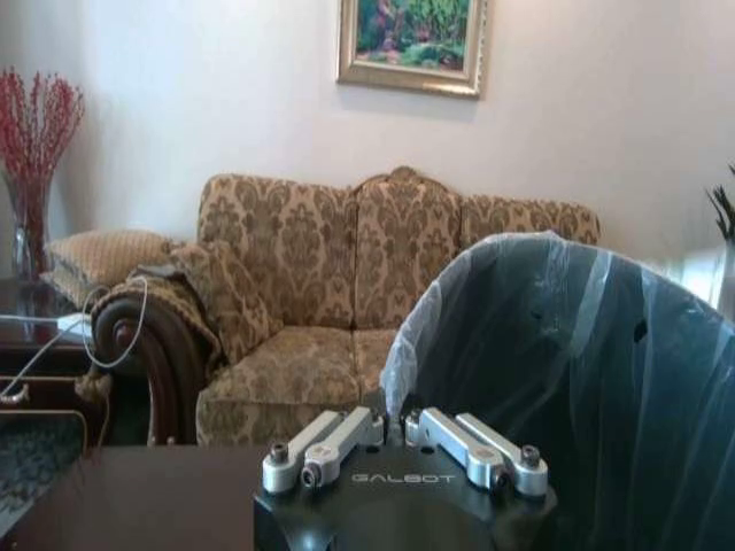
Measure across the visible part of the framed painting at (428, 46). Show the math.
Actual span: about 78.7 cm
Endpoints: (339, 43), (482, 49)
Span in pixels = sqrt((482 - 339)^2 + (49 - 43)^2) = 143 px
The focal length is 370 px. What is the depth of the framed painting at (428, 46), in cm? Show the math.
Depth = focal length * actual span / span in pixels = 370 * 78.7 / 143 = 203.6 cm
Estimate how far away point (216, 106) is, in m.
1.98
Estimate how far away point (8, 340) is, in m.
1.24
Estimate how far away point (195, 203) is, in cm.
200.7
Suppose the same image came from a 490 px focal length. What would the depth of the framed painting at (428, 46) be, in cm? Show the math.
Depth = focal length * actual span / span in pixels = 490 * 78.7 / 143 = 269.7 cm
